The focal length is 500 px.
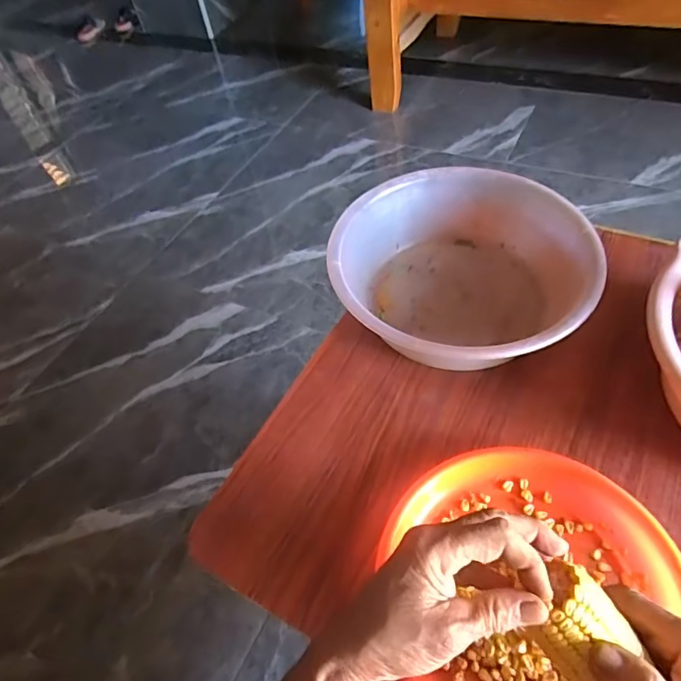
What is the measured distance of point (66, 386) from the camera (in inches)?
46.24

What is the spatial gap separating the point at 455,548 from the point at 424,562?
1.8 cm

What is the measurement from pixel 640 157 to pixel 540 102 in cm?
42.7

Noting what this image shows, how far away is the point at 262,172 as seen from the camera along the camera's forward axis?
5.365ft

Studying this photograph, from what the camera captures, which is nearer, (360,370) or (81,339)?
(360,370)

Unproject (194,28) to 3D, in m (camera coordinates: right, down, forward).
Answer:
(-0.640, -1.370, 2.218)

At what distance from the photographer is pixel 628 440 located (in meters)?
0.487

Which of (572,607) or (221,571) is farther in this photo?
(221,571)

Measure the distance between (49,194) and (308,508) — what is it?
1550mm

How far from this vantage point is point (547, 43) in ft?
6.149

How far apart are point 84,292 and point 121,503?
0.631 metres

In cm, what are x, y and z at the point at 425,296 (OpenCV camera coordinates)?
(10.5, -5.4, 62.4)

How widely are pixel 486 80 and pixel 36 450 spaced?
1959mm

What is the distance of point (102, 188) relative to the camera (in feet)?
5.225

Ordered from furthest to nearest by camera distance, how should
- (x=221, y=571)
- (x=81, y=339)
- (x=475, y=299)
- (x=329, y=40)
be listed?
1. (x=329, y=40)
2. (x=81, y=339)
3. (x=475, y=299)
4. (x=221, y=571)

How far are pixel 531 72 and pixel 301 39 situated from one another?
3.683 feet

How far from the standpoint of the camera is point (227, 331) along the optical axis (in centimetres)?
123.0

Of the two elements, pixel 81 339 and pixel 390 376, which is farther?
pixel 81 339

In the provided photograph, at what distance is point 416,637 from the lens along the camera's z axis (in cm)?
26.0

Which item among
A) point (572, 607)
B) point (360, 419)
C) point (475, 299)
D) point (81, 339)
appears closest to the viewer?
point (572, 607)

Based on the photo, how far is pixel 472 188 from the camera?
0.636 m

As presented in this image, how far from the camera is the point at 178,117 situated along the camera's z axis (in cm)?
186.3

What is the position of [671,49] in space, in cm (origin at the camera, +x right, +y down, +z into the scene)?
(111.7, -98.0, 170.2)
